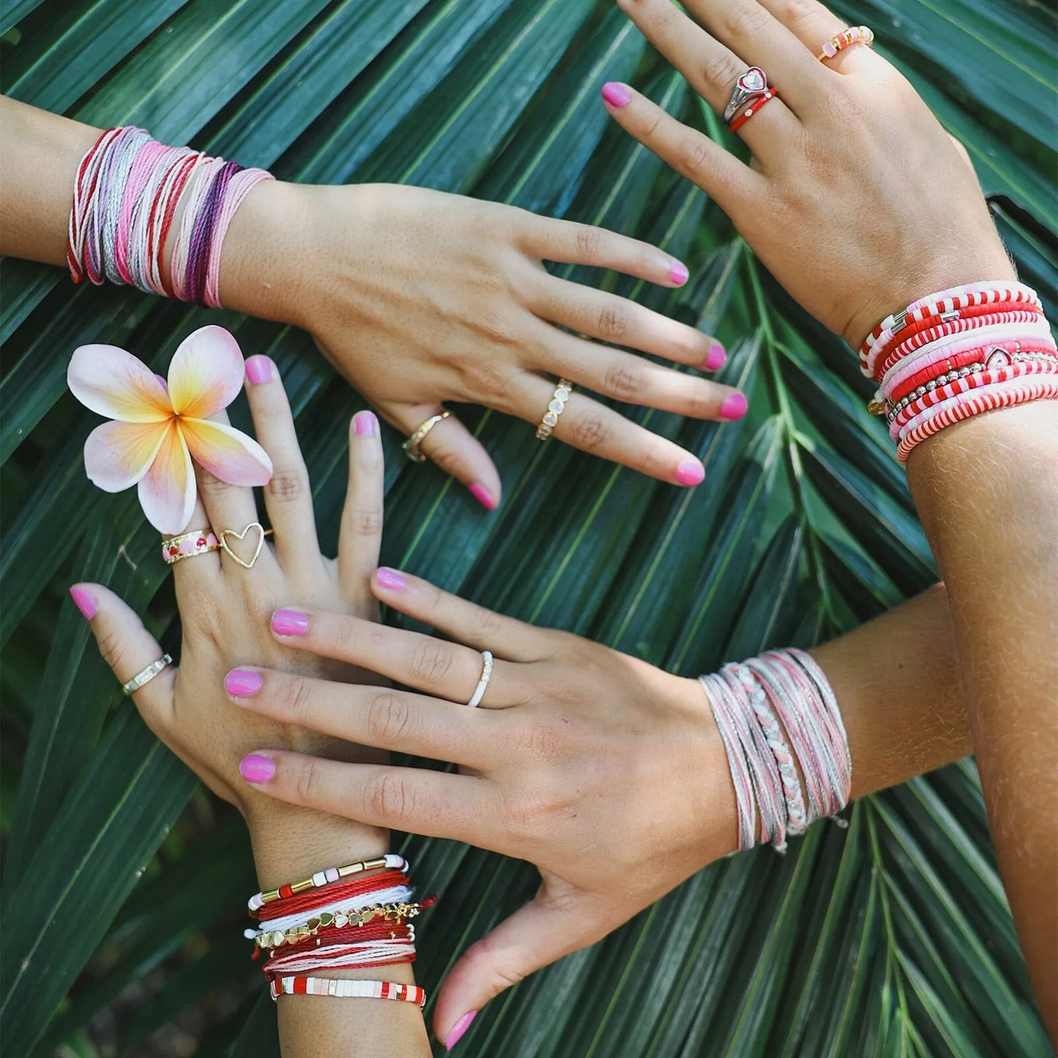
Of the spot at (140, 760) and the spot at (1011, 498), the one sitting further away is the spot at (140, 760).
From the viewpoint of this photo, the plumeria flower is 43.3cm away.
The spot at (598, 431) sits 46.0cm from the camera.
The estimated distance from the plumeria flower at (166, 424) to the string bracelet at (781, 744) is 22.1cm.
